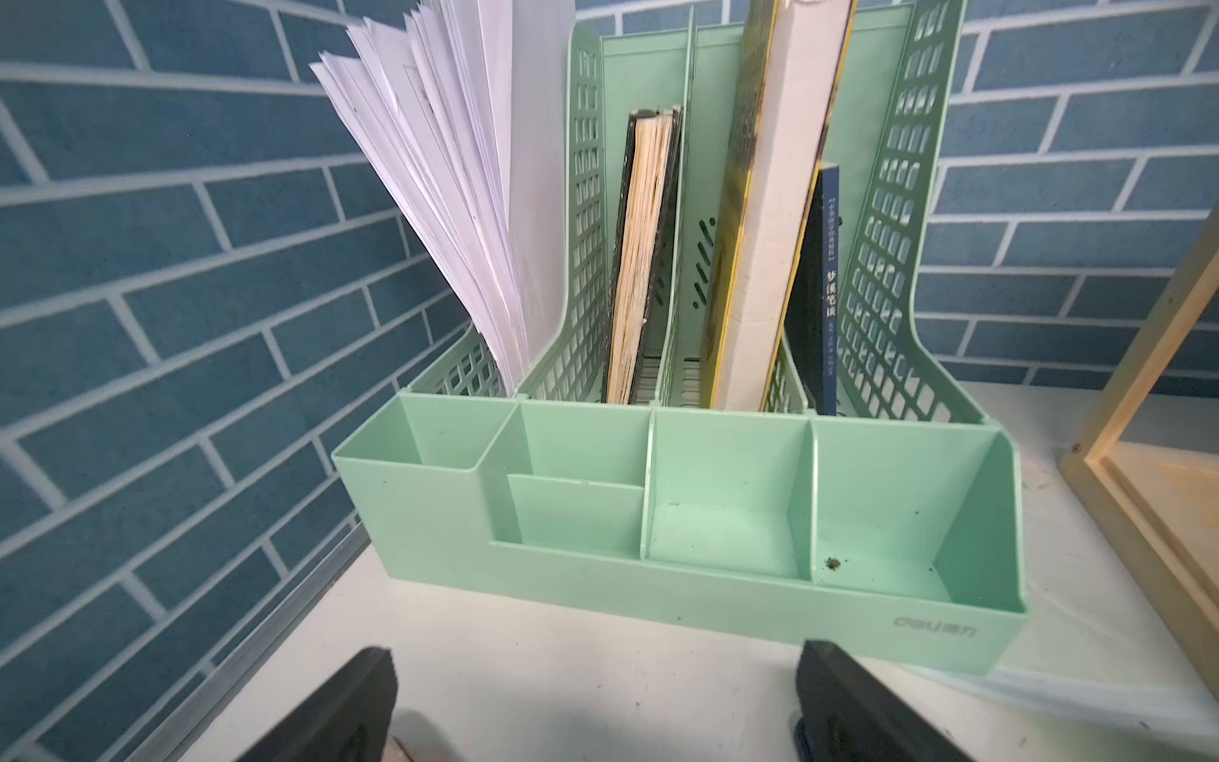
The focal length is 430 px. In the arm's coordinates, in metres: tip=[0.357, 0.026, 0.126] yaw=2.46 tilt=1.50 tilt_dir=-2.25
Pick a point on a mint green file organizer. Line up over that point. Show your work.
Mint green file organizer: pixel (789, 525)
Spot straight below the gripper: below the picture
Offset right in the picture: about 0.106 m
Offset up in the picture: about 0.117 m
Picture right, in the arm's axes = (cos(yaw), sin(yaw)) = (cos(2.46), sin(2.46)) = (-0.777, 0.630)
Picture up, in the arm's axes = (-sin(yaw), cos(yaw)) = (-0.630, -0.777)
Move = offset right * picture right + offset up * picture up = 0.106 * (-0.777, 0.630) + 0.117 * (-0.630, -0.777) = (-0.156, -0.024) m
Goal = tip + move = (0.357, 0.026) + (-0.156, -0.024) = (0.201, 0.002) m
Distance to move = sqrt((-0.156)^2 + (-0.024)^2) = 0.158 m
Lined up already (within 0.02 m)? 0.158 >= 0.02, so no
